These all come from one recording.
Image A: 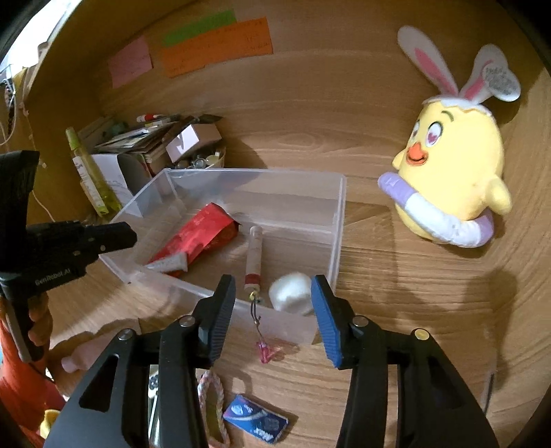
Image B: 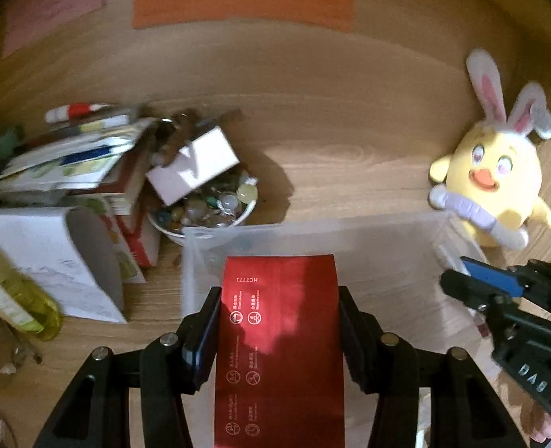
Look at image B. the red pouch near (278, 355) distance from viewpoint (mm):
88
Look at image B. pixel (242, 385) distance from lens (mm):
79
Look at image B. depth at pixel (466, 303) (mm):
112
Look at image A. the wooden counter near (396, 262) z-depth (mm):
211
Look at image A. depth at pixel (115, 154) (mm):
257
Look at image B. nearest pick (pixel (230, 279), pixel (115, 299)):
pixel (230, 279)
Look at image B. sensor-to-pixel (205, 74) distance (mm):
196
